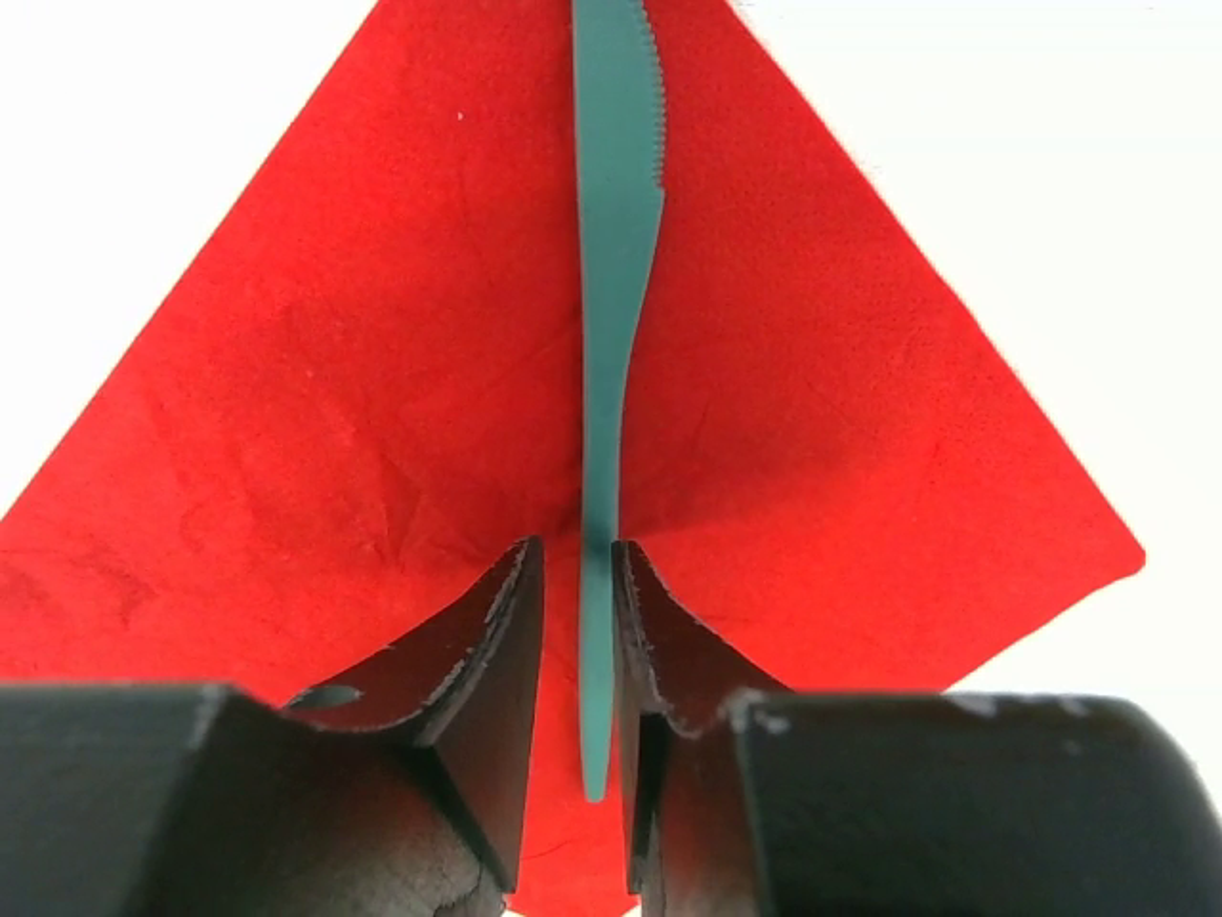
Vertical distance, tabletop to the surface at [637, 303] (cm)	0.0
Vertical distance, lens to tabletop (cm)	12.5
